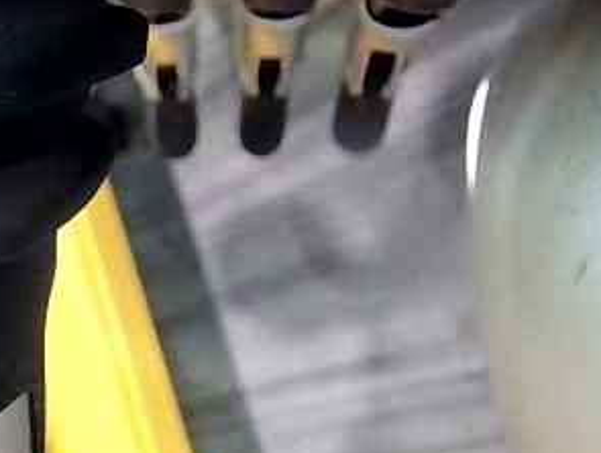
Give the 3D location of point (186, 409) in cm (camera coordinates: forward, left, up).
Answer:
(78.8, 14.7, -23.7)

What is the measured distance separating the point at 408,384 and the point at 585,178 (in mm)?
556

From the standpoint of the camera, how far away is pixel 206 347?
75.8 cm

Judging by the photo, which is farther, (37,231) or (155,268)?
(155,268)

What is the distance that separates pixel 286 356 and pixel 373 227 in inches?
7.29

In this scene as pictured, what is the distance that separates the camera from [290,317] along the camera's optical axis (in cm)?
70.4

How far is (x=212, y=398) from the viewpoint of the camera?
769mm

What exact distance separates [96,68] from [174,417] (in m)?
0.715

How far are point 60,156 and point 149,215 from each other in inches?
28.25

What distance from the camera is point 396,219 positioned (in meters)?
0.634

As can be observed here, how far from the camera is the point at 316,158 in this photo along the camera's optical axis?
0.657 meters

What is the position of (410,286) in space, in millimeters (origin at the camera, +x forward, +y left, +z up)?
(642, -106, -59)

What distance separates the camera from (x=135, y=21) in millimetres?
68

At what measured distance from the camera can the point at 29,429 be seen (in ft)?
0.277

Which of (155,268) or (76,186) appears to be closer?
(76,186)

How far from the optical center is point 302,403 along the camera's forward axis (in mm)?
716

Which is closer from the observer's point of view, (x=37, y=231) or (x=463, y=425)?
(x=37, y=231)
